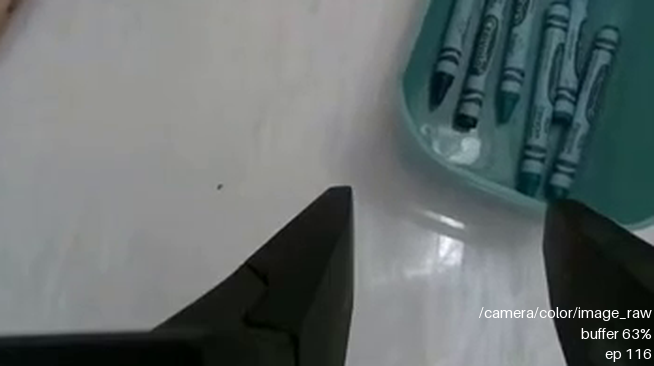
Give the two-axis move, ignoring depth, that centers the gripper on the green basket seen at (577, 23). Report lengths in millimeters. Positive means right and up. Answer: 71, 1
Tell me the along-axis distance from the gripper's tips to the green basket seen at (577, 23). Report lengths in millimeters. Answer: 172
